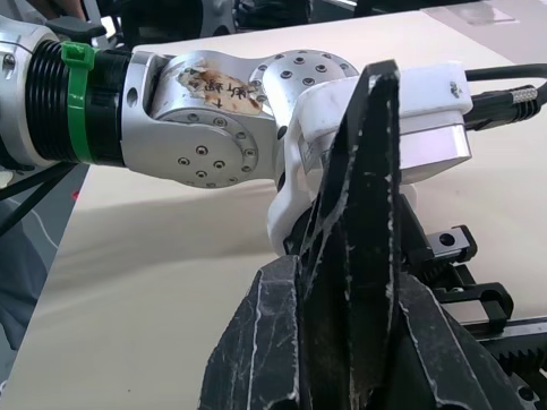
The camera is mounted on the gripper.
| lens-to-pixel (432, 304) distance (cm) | 7.3 |
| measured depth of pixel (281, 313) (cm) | 6.7 |
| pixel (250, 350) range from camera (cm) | 6.3 |
